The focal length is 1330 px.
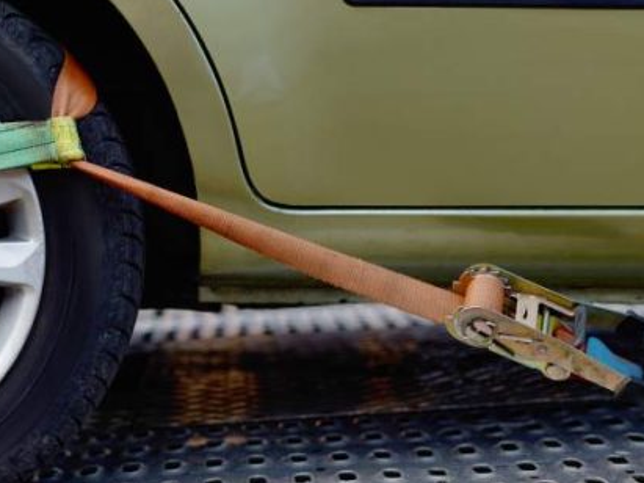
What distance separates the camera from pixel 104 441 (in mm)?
1984

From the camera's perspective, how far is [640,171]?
1823mm

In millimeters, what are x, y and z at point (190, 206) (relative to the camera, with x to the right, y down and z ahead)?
(-165, -44, 1665)

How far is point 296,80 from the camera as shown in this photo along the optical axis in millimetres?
1727

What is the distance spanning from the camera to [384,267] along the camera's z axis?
1841mm

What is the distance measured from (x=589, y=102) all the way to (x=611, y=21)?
11cm

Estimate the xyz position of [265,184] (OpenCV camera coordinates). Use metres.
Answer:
(-0.08, -0.08, 1.77)

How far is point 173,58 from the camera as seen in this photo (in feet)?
5.55

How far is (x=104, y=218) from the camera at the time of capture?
168 cm

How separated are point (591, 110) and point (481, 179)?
163 millimetres

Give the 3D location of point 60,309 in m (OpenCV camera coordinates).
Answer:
(-0.33, 0.09, 1.66)

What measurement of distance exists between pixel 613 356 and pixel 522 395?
15.7 inches

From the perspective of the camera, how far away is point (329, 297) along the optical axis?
1.91 metres

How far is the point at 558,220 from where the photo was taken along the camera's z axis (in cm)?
184

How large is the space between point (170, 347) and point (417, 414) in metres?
0.91

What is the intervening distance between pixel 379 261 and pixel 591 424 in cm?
42

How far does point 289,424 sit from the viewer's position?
2047mm

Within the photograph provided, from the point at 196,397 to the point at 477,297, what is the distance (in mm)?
764
